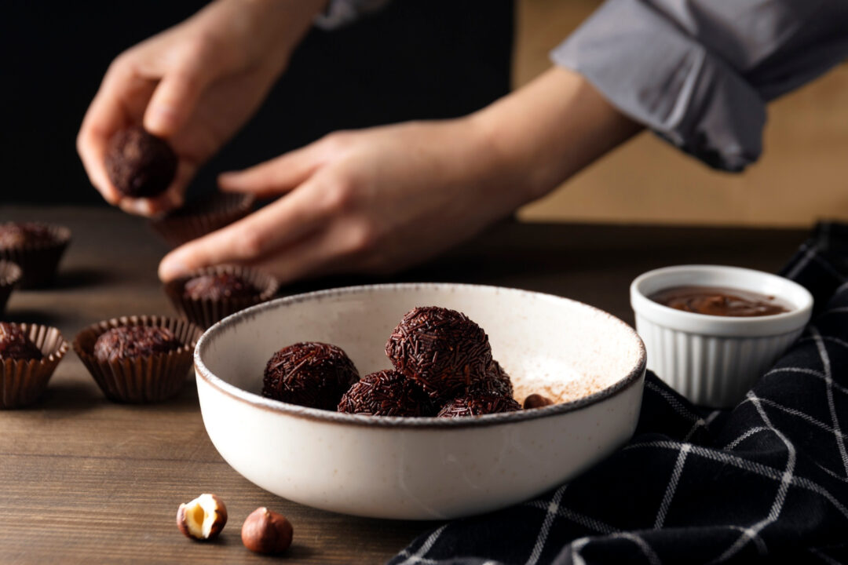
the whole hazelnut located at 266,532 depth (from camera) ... 0.45 m
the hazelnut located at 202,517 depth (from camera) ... 0.46 m
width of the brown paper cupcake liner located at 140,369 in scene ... 0.04 m
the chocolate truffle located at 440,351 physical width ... 0.04 m
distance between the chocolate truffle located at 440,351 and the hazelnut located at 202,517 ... 0.10 m
